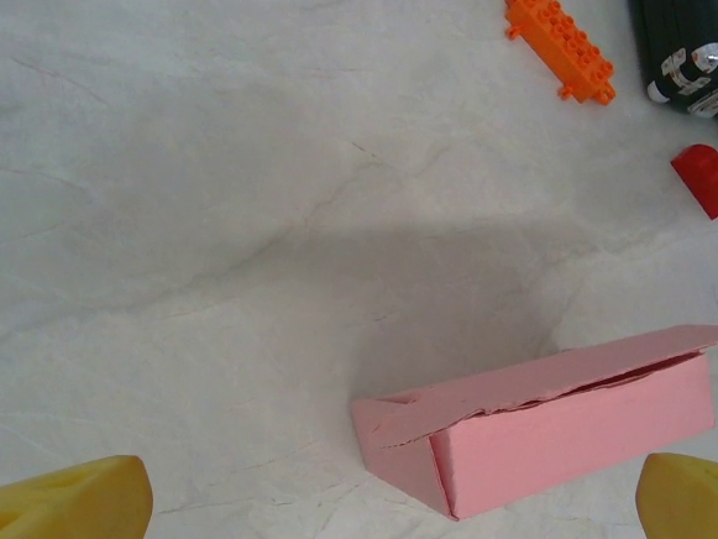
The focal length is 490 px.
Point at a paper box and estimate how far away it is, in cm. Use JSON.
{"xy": [473, 444], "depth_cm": 18.3}
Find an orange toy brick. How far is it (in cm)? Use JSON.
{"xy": [577, 62], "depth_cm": 38.3}
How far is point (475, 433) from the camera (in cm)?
18.3
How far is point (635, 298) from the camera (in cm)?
37.3
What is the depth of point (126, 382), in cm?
24.5
